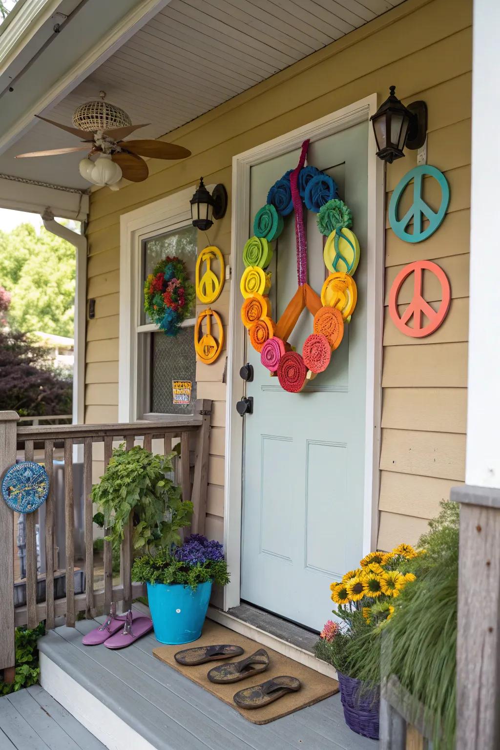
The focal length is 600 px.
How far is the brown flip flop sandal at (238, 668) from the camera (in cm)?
241.0
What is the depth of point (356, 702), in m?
1.98
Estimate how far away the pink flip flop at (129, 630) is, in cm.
277.3
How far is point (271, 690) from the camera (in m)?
2.24
